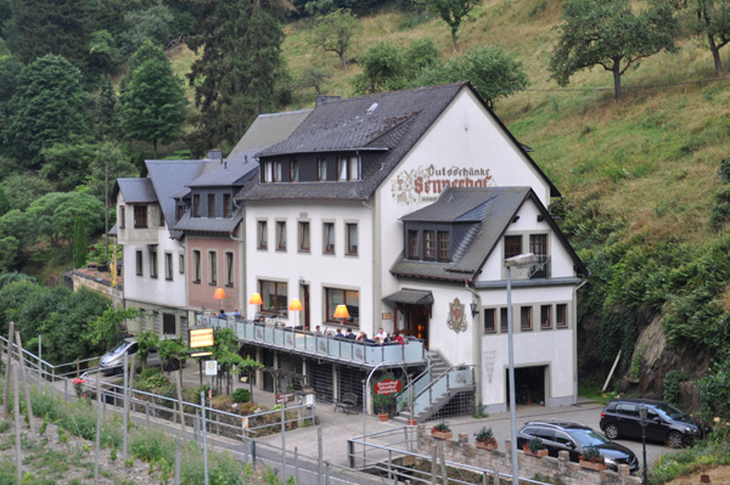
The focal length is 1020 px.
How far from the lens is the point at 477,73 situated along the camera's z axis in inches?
2493

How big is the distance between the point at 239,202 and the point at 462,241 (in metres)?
13.8

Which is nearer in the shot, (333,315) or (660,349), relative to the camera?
(660,349)

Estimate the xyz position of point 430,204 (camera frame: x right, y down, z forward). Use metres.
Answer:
(2.59, -1.50, 40.34)

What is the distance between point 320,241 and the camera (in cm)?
4241

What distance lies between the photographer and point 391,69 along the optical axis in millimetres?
75000

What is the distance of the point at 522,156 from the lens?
139 ft

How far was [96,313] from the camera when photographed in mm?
52906

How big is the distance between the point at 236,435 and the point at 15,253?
161 feet

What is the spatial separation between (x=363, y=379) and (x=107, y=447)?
10.1m

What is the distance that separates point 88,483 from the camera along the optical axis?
26.6 metres

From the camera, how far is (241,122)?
262 feet

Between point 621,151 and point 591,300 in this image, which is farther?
point 621,151

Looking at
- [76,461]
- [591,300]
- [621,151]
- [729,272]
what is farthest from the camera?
[621,151]

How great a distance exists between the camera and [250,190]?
152 feet

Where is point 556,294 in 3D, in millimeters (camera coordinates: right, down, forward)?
(7144, 1951, 37844)

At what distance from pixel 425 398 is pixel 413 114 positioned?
12.3 metres

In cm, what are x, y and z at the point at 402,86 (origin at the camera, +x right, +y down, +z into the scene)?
(266, -1118, 7288)

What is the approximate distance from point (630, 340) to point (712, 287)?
14.6ft

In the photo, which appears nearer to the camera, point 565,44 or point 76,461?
point 76,461

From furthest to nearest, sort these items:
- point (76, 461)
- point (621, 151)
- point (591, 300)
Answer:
point (621, 151) → point (591, 300) → point (76, 461)

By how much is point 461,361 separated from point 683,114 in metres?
23.6

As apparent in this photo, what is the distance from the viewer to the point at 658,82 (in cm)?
5981
